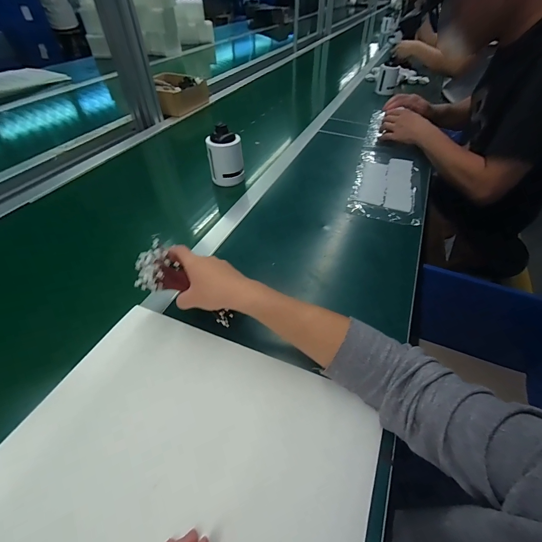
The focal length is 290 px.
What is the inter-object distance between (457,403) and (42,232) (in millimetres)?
828

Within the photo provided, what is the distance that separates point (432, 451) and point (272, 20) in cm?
274.0

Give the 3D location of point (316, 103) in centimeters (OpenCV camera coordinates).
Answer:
(36.3, -127.7, 228.5)

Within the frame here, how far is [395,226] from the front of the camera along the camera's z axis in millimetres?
594

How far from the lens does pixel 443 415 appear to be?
0.789 ft

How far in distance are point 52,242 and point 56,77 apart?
100.1cm

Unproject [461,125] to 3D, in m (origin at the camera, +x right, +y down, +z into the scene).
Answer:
(0.539, -0.408, 0.814)

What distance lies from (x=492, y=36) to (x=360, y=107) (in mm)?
537

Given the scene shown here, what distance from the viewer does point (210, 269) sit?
37.5 centimetres

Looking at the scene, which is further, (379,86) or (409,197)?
(379,86)

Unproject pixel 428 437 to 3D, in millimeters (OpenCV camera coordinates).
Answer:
(142, 151, 250)

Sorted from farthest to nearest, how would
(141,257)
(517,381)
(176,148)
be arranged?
(176,148) > (517,381) > (141,257)

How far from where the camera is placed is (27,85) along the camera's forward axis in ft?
4.052

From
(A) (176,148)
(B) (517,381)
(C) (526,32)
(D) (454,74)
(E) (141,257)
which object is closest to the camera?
(E) (141,257)

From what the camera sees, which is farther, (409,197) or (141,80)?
(141,80)

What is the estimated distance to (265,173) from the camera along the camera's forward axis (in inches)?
30.03

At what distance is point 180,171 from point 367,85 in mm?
839

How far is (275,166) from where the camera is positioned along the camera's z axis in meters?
0.774

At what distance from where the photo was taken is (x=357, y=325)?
328 mm

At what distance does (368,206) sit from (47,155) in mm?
858

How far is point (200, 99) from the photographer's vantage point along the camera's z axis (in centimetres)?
104.6

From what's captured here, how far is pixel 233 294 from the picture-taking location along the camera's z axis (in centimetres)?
36.1

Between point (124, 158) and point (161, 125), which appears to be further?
point (161, 125)
